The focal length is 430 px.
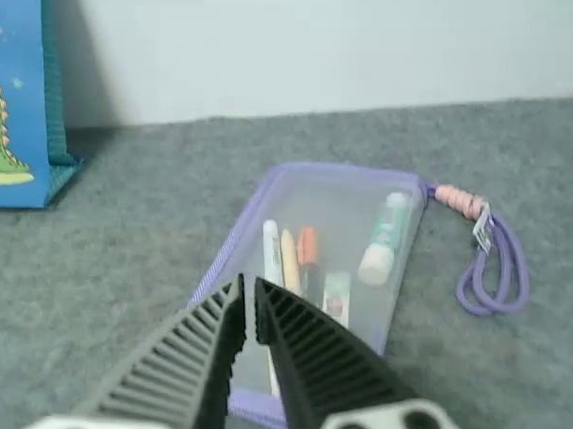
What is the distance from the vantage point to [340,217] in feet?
1.13

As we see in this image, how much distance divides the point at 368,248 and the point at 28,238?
27.6cm

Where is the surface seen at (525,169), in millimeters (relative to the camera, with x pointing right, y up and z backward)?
(206, 39, -376)

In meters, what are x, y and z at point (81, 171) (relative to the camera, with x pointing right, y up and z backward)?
(-0.202, 0.042, -0.422)

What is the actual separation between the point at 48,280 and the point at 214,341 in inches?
10.58

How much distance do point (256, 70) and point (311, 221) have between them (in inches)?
7.71

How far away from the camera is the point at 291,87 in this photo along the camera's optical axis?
462 mm

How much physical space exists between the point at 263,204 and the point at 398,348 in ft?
0.54

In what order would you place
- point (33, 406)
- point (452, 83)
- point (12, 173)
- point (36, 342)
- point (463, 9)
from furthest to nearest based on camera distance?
1. point (452, 83)
2. point (463, 9)
3. point (12, 173)
4. point (36, 342)
5. point (33, 406)

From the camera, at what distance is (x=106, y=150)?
448 mm

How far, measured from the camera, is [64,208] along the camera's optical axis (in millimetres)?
379

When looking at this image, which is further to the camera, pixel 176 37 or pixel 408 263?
pixel 176 37

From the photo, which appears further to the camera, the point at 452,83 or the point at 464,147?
the point at 452,83

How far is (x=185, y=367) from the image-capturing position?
0.09m

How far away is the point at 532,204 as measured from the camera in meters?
0.34

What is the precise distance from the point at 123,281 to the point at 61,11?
0.928 feet

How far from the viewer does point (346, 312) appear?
0.908 feet

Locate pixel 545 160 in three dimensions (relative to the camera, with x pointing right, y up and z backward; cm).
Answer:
(22.9, 4.8, -38.5)

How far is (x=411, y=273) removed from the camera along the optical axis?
298 mm

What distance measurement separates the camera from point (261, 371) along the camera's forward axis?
0.821ft

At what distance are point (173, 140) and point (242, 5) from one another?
15.0cm

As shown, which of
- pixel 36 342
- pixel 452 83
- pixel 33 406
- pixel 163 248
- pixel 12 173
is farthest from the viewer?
pixel 452 83

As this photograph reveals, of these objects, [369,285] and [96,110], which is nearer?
[369,285]
